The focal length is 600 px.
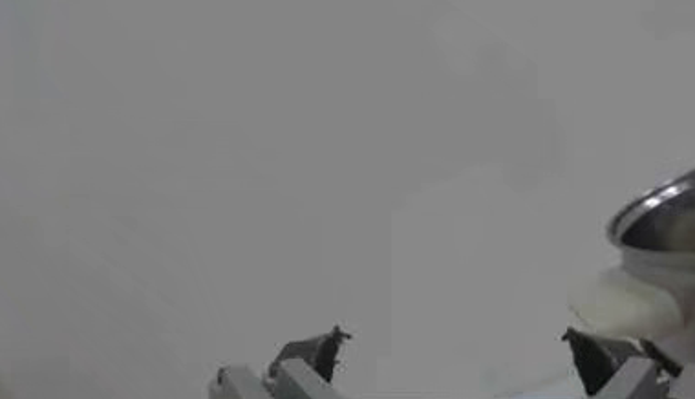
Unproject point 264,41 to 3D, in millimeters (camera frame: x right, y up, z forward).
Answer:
(-83, 162, 635)

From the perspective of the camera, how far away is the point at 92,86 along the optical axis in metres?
0.64

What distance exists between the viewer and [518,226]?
65.3cm

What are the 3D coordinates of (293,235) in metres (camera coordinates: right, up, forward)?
(-0.055, -0.038, 0.659)

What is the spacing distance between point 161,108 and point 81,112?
0.261 ft

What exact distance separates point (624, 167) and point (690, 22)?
0.569 ft

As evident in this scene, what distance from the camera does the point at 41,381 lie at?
0.68 meters

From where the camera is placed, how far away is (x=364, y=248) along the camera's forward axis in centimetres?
66.0

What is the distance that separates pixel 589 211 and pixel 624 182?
0.168 feet

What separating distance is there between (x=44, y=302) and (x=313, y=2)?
0.42m

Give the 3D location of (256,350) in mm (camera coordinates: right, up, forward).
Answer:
(-96, -165, 675)

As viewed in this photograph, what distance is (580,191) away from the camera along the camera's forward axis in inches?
25.44

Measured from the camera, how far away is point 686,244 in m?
0.40

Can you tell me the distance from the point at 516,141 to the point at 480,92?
0.220 ft

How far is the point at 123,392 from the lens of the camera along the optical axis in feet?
2.25

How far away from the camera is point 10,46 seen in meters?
0.64

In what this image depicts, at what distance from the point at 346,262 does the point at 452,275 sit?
0.12 metres

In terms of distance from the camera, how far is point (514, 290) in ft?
2.17
